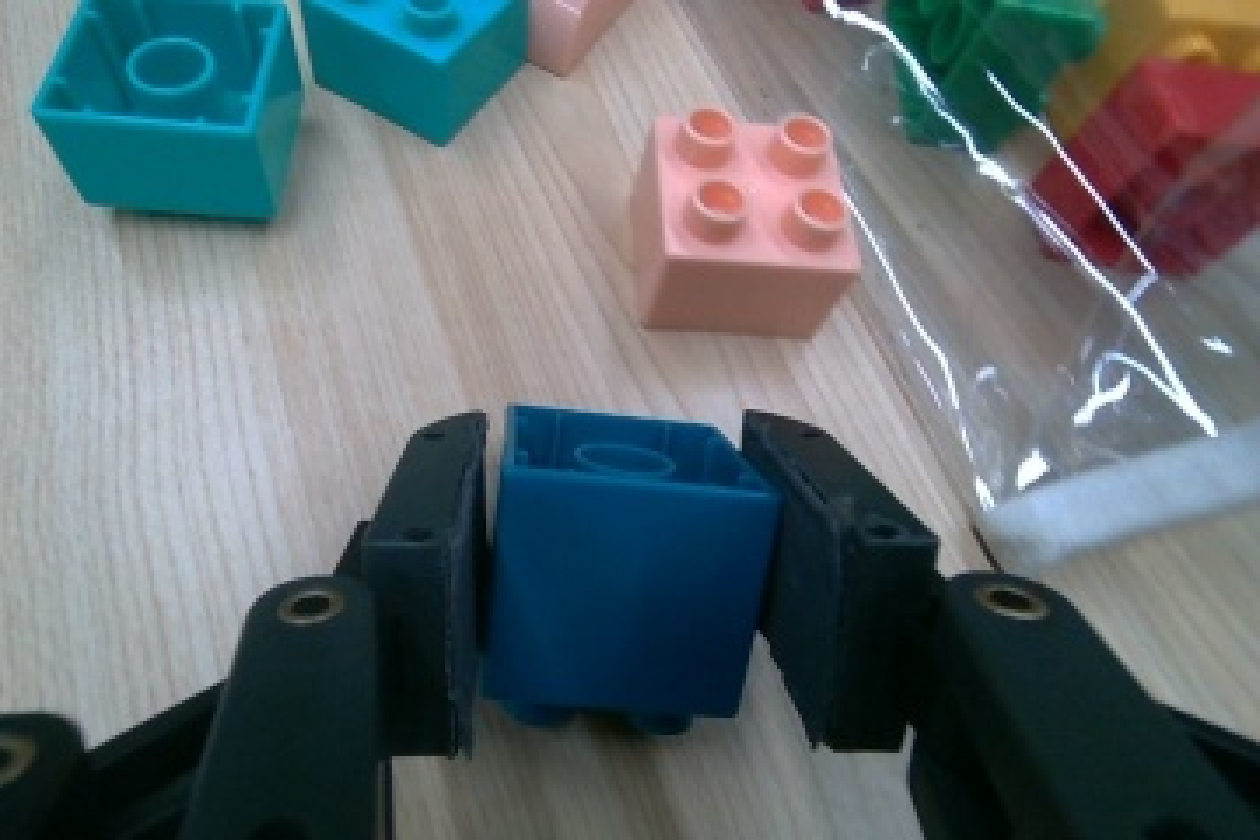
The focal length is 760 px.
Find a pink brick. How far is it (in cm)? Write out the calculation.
Position in the image: (743, 232)
Edge pixels: (740, 329), (754, 127)
Span in the image = √((754 - 740)² + (329 - 127)²) = 202 px
Physical span ≈ 3.4 cm
Depth = focal length · physical span / span in the image = 760 · 3.4 / 202 = 12.8 cm
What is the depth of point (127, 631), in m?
0.101
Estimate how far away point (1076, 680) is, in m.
0.053
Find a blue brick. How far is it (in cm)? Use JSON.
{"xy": [411, 57], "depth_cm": 13.2}
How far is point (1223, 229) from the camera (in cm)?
14.0
